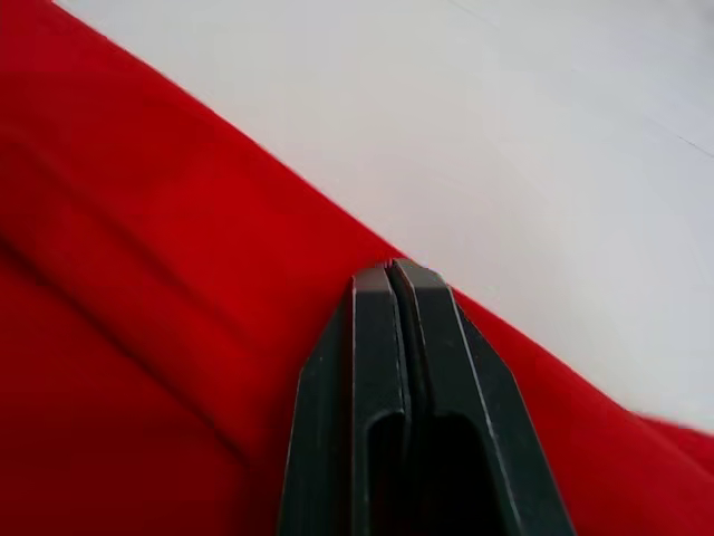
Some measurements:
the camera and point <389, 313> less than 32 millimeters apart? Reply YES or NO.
NO.

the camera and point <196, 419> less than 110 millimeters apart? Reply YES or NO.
YES.

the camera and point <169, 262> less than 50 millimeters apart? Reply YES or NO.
NO.

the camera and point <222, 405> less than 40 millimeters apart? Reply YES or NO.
NO.

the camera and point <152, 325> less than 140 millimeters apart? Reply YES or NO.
YES.

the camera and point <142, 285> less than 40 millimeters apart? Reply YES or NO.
NO.

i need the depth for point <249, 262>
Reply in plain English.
I'd say 96 millimeters.

